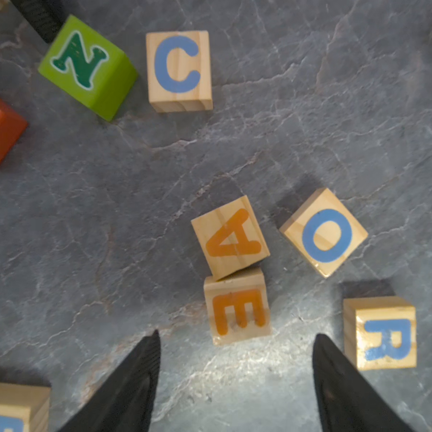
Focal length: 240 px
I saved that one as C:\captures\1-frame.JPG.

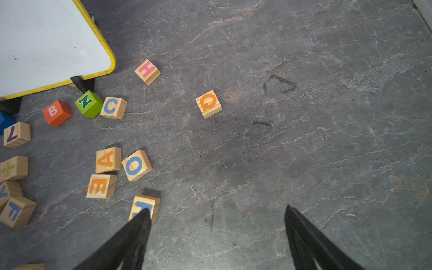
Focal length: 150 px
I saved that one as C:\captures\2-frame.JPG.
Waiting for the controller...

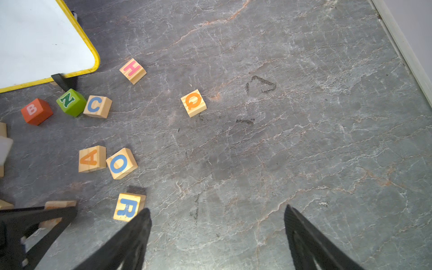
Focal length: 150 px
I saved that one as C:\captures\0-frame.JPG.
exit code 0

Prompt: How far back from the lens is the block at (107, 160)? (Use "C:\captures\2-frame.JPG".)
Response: 0.218 m

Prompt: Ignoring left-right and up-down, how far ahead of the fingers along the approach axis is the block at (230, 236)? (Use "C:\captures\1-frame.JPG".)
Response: 0.037 m

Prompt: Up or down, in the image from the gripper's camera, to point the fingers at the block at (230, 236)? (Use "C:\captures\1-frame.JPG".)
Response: Up

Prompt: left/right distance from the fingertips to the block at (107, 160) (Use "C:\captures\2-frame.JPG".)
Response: 0.158 m left

